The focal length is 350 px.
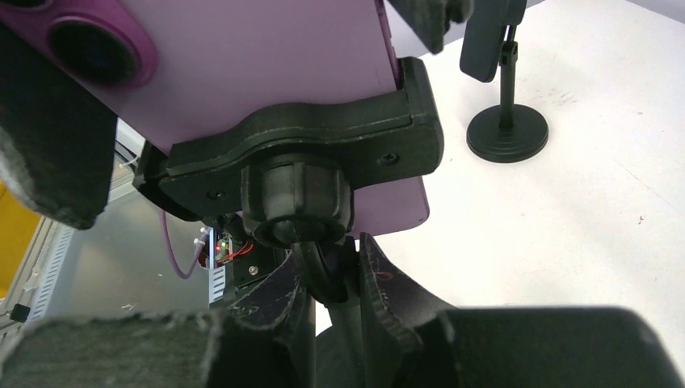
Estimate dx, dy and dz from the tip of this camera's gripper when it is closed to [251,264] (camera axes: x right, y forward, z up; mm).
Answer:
(-132, 358, -81)

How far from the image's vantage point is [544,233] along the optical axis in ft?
1.369

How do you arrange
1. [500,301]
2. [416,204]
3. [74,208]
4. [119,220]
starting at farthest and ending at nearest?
[119,220]
[500,301]
[416,204]
[74,208]

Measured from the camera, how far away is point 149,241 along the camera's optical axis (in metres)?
0.636

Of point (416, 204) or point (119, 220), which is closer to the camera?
point (416, 204)

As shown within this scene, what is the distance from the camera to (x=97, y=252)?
66.5 cm

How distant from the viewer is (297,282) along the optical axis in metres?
0.094

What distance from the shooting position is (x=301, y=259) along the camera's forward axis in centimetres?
9.3

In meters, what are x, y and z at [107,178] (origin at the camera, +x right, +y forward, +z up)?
(-0.054, 0.079, 0.004)

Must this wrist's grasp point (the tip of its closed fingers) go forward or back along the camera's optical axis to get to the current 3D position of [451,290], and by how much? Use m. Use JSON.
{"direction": "forward", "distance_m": 0.260}

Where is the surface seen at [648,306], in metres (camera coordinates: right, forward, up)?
(0.301, 0.341, -0.108)

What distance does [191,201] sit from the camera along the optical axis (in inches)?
4.03

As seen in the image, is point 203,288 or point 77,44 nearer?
point 77,44

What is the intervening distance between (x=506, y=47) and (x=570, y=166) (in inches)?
7.12

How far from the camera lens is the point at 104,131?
8.2 centimetres

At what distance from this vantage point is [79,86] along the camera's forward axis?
7.9 cm

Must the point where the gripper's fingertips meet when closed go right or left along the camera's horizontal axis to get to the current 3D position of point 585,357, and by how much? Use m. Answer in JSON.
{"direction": "right", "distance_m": 0.024}

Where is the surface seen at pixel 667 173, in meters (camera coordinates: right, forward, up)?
(0.391, 0.416, 0.028)

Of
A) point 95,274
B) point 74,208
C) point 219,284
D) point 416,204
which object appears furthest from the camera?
point 95,274

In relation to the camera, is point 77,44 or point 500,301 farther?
point 500,301

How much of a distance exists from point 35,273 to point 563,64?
105.5cm

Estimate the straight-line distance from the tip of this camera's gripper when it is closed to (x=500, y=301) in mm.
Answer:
311

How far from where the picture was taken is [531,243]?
0.414 meters

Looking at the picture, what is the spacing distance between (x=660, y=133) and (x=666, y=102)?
64 mm

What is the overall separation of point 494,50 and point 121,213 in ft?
2.415

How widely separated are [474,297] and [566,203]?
171 millimetres

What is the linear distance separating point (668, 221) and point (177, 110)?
502mm
